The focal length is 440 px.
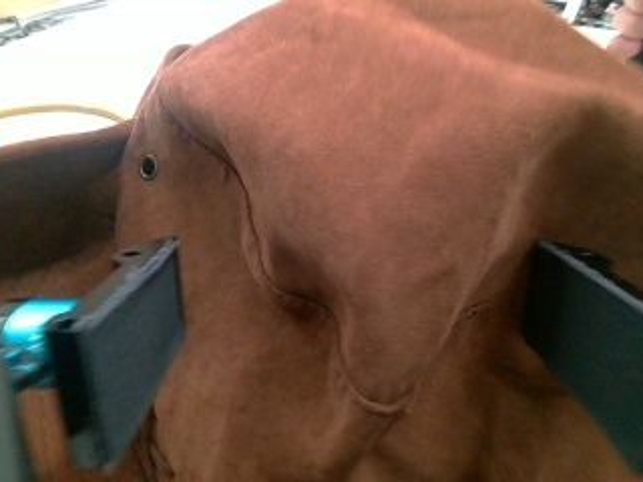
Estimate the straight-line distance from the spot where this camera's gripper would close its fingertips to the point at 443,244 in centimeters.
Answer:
3.8

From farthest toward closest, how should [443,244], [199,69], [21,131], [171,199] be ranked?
[21,131] → [171,199] → [199,69] → [443,244]

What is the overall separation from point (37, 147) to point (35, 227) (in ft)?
0.099

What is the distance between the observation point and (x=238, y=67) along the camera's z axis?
0.322 feet

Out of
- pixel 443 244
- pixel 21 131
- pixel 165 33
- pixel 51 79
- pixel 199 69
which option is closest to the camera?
pixel 443 244

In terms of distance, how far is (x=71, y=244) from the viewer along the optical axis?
0.480 ft

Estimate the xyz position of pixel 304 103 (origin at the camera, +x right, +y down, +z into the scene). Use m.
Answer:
(-0.004, -0.029, 0.090)

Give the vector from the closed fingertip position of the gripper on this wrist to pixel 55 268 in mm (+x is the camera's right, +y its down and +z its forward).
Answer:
(-98, 3, 32)

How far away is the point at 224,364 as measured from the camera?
10.8 centimetres

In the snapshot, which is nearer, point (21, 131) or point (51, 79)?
point (21, 131)

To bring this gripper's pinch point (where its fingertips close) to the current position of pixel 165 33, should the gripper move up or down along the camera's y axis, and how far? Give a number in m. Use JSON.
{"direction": "up", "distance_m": 0.208}

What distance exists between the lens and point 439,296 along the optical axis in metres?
0.079

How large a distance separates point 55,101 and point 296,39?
10.85 inches

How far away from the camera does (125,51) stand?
1.231 ft

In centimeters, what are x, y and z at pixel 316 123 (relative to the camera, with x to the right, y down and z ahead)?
(-0.1, -2.4, 8.8)

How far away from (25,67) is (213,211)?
1.110 ft

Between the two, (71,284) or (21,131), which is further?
(21,131)

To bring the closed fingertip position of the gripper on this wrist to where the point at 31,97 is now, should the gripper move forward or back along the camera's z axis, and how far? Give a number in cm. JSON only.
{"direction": "forward", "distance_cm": 18.9}

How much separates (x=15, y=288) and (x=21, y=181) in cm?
3.6

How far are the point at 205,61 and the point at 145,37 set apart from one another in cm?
36.4

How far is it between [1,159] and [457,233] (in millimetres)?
118

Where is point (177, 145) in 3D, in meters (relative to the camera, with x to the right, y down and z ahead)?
(-0.040, -0.027, 0.120)

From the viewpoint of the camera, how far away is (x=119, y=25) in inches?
16.93

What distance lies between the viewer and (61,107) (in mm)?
284

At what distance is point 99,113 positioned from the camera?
28.2 cm

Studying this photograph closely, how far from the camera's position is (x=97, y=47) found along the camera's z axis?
1.255ft

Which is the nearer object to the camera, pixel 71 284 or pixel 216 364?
pixel 216 364
